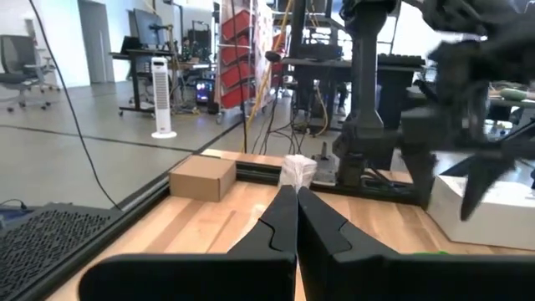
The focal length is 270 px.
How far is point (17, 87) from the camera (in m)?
4.032
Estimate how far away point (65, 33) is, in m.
4.526
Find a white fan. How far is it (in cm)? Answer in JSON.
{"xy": [164, 133], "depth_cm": 333.8}
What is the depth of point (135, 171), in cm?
232.2
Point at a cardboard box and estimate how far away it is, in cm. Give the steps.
Location: (203, 176)
Endpoints: (169, 174), (233, 182)
Span in pixels = sqrt((233 - 169)^2 + (182 - 174)^2) = 64 px
Physical span: about 13.1 cm
Depth = focal length * physical span / span in pixels = 270 * 13.1 / 64 = 55.3 cm
